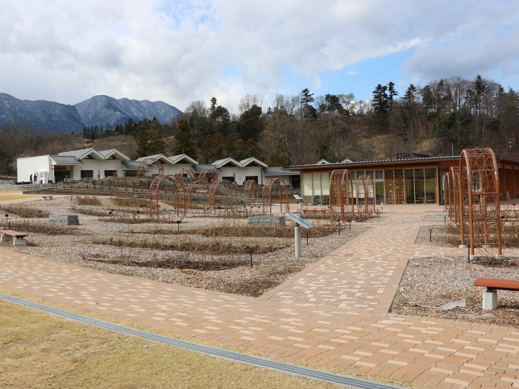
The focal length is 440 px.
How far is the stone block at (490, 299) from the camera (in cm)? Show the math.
Edges: (489, 289), (489, 310)
Real size ≈ 26.3 cm
Size in pixels = 310 - 289 = 21 px
Distance from the camera = focal length · real size / size in pixels = 440 · 26.3 / 21 = 551.0 cm
